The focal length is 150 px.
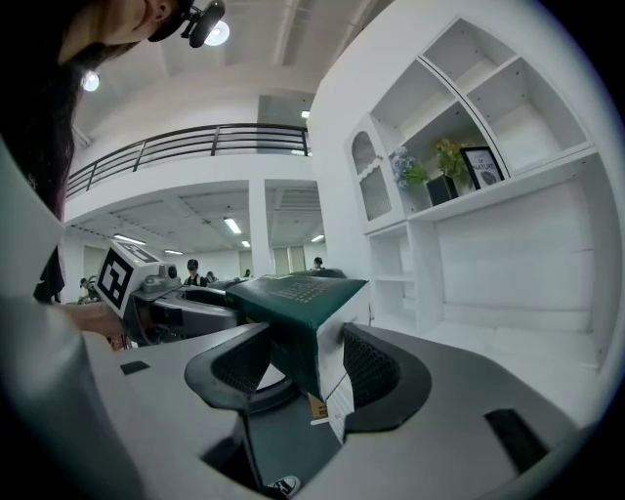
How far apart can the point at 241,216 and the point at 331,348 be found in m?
3.93

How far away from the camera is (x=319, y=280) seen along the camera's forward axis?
0.14 meters

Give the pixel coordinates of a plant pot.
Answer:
[459,166]

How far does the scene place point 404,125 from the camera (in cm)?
65.8

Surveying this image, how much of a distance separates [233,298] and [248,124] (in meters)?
3.25

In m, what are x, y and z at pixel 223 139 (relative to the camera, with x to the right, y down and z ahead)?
(-1.533, -1.917, 1.982)

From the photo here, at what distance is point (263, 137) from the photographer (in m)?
2.22

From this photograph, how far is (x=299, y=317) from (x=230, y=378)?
0.184ft

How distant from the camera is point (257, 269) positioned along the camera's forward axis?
1.68 metres

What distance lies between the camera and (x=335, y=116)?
139.8 cm

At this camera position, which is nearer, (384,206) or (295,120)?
(384,206)

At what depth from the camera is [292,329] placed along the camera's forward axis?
0.311 ft

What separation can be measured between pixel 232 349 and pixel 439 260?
889 mm

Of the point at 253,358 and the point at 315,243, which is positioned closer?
the point at 253,358

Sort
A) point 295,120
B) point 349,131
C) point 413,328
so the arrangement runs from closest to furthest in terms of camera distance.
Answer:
point 413,328 → point 349,131 → point 295,120

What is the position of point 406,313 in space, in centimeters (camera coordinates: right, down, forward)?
(55.8, 37.8, 74.2)

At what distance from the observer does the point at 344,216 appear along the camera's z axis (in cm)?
152.1

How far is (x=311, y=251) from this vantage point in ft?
17.42

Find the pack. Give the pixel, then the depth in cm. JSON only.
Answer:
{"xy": [293, 308], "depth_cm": 10.4}
